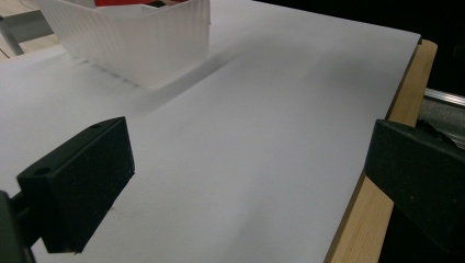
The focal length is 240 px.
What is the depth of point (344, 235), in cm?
17.0
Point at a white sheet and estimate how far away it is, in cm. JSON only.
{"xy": [263, 136], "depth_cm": 24.6}
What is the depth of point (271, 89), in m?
0.313
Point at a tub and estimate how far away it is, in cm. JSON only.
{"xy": [143, 37], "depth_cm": 26.2}
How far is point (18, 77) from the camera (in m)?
0.330
